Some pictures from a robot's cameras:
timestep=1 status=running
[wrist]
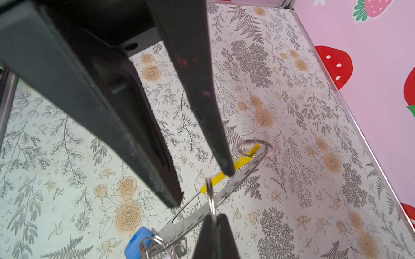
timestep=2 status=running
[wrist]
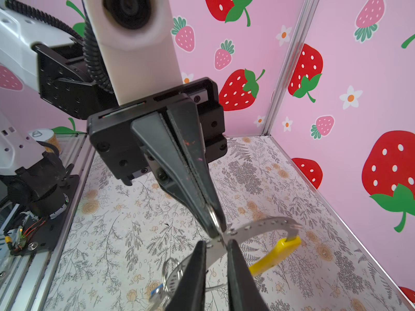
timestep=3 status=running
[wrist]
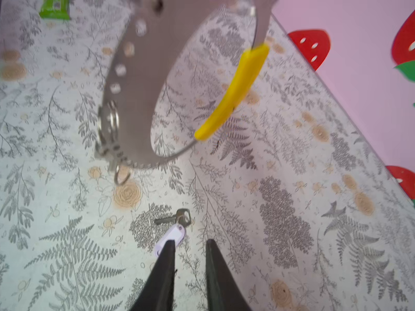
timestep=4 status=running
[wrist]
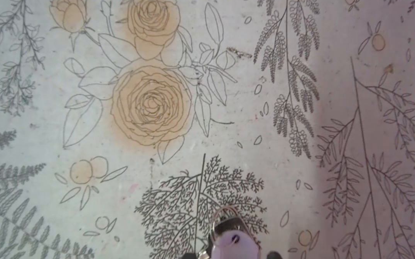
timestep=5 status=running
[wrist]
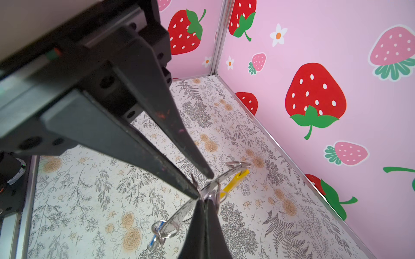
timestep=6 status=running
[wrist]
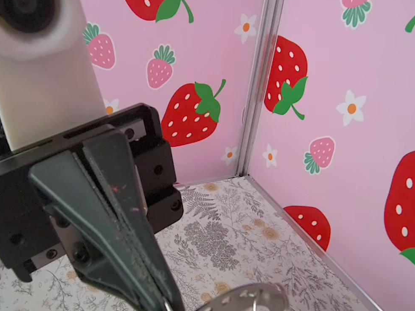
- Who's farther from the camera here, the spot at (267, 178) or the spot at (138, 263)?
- The spot at (267, 178) is further away.
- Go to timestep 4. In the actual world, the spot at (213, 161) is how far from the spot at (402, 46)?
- Roughly 122mm.
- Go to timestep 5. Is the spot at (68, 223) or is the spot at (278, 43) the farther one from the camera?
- Probably the spot at (278, 43).
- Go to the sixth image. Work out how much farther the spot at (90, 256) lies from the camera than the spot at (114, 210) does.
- About 21mm.
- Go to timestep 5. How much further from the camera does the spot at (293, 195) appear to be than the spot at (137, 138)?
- Estimated 384mm.
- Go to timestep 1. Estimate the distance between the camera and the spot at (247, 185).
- It's 393mm away.
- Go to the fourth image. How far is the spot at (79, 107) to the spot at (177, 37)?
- I get 57mm.
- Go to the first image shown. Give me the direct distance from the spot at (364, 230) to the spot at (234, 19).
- Looks like 564mm.
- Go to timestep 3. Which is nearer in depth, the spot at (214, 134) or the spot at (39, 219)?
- It looks like the spot at (39, 219) is nearer.
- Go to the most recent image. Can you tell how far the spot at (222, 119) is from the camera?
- 859mm from the camera.
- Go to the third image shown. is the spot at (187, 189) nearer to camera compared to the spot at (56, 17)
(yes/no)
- Yes.
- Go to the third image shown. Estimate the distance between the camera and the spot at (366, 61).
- Depth: 443mm.
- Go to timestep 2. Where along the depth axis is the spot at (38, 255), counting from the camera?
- The depth is 380mm.
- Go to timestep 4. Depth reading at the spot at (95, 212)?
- Its depth is about 129mm.
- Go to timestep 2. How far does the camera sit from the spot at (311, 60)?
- Depth: 610mm.
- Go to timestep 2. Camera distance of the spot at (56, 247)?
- Estimated at 392mm.
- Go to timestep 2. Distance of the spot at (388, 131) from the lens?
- 411mm.
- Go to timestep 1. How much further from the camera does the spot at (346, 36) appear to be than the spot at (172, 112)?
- Just about 108mm.
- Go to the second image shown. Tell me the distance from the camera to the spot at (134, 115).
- The depth is 122mm.
